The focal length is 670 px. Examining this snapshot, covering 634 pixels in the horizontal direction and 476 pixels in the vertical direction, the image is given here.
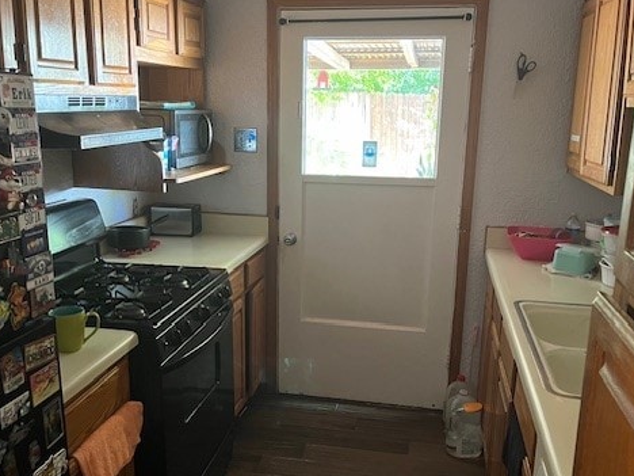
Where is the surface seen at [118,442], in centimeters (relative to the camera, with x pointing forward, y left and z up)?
(191, 58, -60)

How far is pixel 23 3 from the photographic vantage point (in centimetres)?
193

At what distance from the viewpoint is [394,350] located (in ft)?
11.7

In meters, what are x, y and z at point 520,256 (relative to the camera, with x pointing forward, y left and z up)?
(3.14, -0.96, -0.09)

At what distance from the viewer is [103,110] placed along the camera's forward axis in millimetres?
2444

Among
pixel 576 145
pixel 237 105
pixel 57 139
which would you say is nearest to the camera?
pixel 57 139

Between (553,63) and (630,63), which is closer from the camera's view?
(630,63)

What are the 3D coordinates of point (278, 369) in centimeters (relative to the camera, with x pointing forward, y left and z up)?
(371, 22, -74)

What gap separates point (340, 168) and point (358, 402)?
4.19 feet

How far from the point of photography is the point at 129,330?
2.10m

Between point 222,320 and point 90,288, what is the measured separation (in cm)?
54

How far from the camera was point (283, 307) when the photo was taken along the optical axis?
3644 mm

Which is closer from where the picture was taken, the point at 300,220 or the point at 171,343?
the point at 171,343

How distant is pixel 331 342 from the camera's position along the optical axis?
363 cm

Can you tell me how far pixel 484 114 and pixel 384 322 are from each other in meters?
1.17

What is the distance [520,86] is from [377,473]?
192cm

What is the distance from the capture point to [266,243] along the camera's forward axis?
353 cm

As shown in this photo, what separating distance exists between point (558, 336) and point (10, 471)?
187cm

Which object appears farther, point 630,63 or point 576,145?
point 576,145

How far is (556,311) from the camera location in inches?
96.9

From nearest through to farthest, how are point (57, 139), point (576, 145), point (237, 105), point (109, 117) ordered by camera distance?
point (57, 139)
point (109, 117)
point (576, 145)
point (237, 105)

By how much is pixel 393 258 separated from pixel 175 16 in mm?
1574

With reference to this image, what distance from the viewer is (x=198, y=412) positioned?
2.48 m
